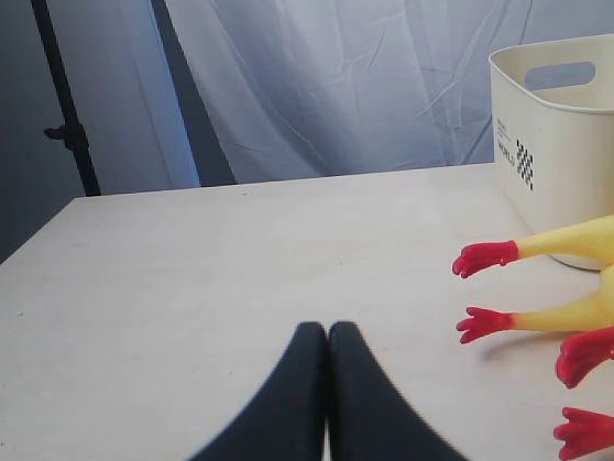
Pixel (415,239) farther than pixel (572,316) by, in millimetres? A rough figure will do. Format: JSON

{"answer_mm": 157}

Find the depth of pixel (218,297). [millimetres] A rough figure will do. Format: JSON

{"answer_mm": 494}

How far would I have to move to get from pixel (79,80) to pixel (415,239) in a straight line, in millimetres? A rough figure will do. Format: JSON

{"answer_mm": 794}

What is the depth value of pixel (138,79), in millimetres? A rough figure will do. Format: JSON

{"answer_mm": 1038}

